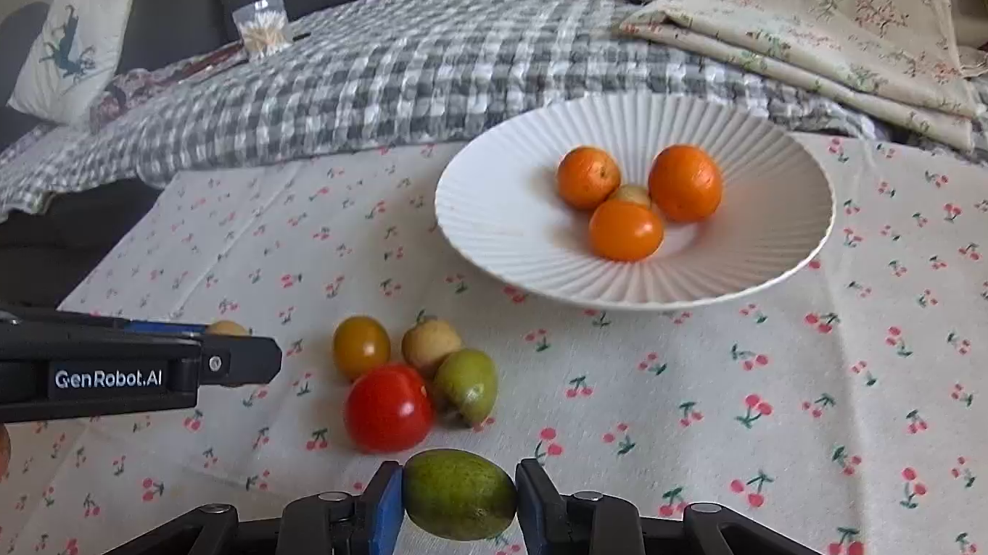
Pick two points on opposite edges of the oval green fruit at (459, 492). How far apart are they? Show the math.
Actual size ≈ 2.3 cm
Endpoints: (459, 450), (459, 540)
Apparent size = 540 − 450 = 90 px
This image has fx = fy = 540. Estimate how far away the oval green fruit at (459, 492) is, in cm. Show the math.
Distance = focal length × actual size ÷ apparent size = 540 × 2.3 ÷ 90 = 13.8 cm
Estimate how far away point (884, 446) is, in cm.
16.8
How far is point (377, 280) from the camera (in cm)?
31.1
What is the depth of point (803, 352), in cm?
21.2
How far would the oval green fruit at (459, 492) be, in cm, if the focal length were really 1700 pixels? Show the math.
Distance = focal length × actual size ÷ apparent size = 1700 × 2.3 ÷ 90 = 43.4 cm
